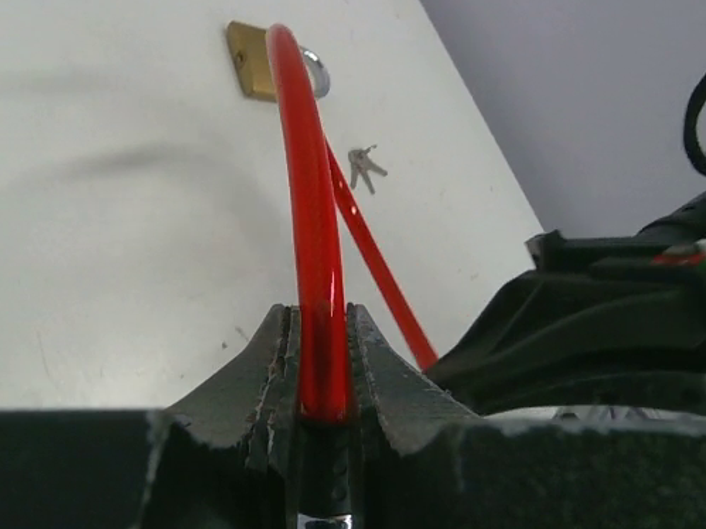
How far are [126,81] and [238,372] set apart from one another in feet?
1.107

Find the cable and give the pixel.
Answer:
(314, 258)

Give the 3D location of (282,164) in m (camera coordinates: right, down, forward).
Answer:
(-0.057, -0.081, 0.444)

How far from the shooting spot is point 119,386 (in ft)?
0.982

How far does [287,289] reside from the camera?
403 mm

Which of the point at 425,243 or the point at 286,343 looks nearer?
the point at 286,343

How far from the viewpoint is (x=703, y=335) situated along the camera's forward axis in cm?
21.5

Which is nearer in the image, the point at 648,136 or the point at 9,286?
the point at 9,286

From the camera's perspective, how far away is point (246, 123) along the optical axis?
0.432 meters

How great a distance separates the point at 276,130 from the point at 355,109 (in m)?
0.117

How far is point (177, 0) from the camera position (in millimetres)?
426

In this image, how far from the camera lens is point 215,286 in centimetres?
36.3

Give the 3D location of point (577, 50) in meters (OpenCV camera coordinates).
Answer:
(0.271, -0.259, 0.672)

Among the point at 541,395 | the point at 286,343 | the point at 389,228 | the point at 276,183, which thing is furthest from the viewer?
the point at 389,228

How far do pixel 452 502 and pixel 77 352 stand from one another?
298 millimetres

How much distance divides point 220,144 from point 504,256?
0.364m

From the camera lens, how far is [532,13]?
2.250ft

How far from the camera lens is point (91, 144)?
1.098 ft
